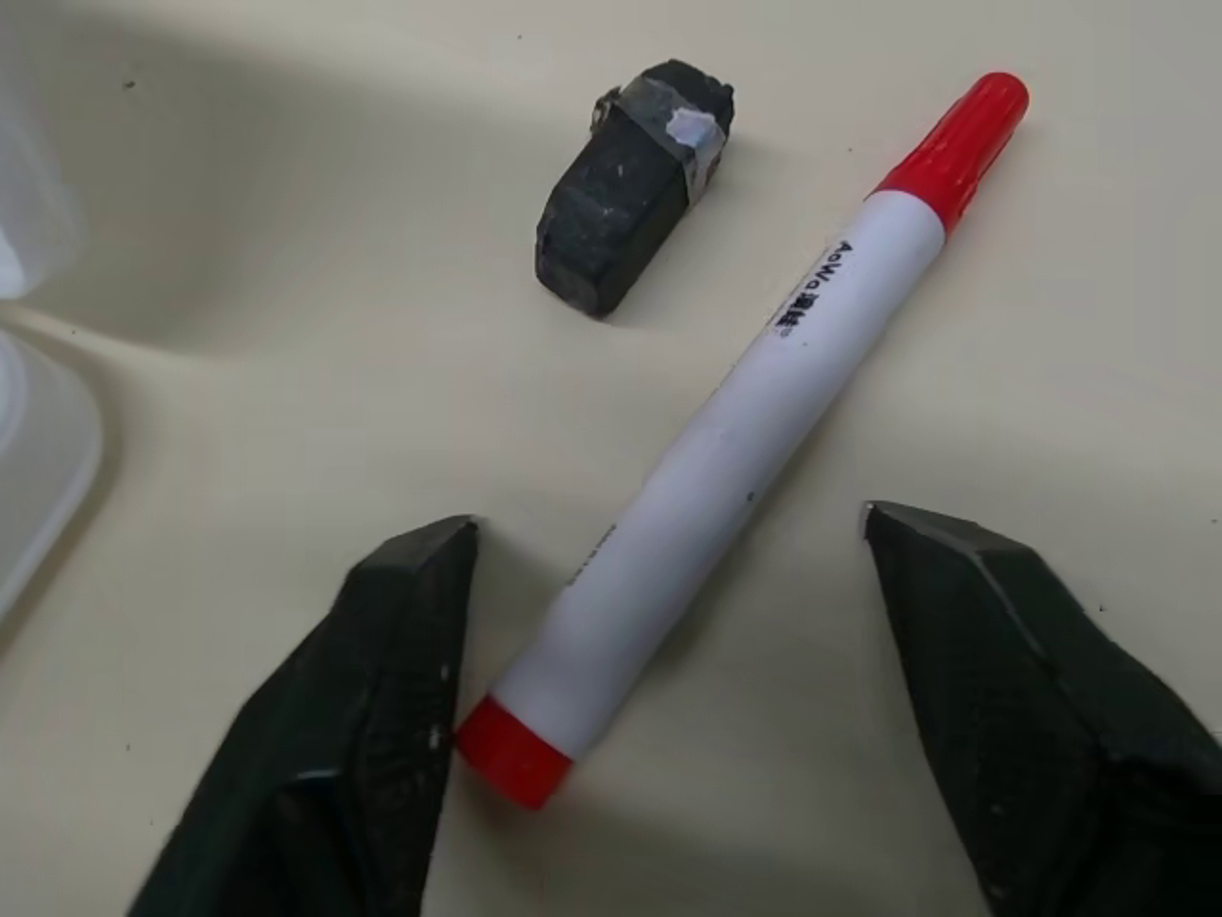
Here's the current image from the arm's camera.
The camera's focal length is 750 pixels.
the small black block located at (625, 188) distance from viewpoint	10.1 centimetres
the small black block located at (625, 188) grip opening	1.8 centimetres
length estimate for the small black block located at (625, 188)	3.8 centimetres
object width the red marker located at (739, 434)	1.3 centimetres
